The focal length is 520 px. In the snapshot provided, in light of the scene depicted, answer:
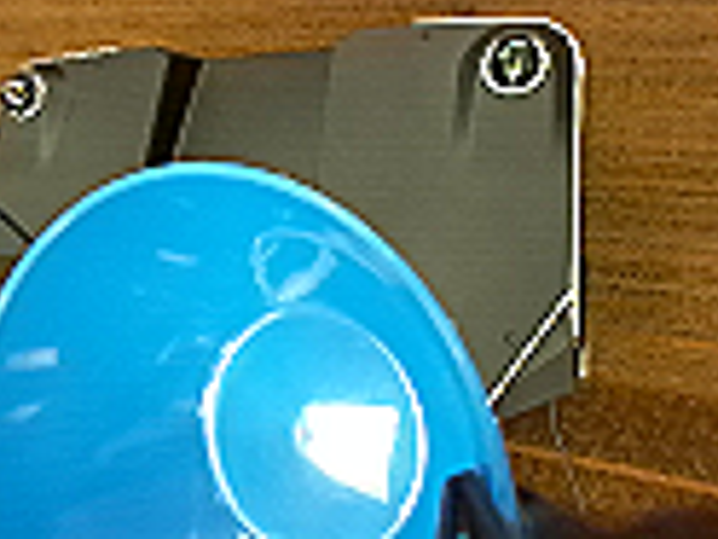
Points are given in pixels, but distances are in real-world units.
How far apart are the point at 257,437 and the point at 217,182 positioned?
9.5cm

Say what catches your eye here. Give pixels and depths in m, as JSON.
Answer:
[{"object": "blue bowl", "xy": [211, 373], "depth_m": 0.197}]

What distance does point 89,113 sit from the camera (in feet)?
2.034

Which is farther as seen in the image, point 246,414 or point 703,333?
point 703,333

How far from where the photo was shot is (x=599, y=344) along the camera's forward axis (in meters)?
0.544

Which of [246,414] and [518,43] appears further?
[518,43]

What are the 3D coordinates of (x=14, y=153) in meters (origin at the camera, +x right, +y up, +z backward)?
(-0.404, 0.137, -0.653)

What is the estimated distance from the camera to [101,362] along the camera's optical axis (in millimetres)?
185

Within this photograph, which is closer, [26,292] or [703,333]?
[26,292]

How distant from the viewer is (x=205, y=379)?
19.7 centimetres

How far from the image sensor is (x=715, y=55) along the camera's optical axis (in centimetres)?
53.4

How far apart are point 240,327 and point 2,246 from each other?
54.1cm

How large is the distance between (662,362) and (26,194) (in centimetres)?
75.7

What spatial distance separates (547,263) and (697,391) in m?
0.336

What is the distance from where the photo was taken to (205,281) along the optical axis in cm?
18.7

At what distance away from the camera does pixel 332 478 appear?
0.186 metres

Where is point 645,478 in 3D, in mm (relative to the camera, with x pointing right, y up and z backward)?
(368, -269, -644)

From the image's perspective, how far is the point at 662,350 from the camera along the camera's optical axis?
572mm
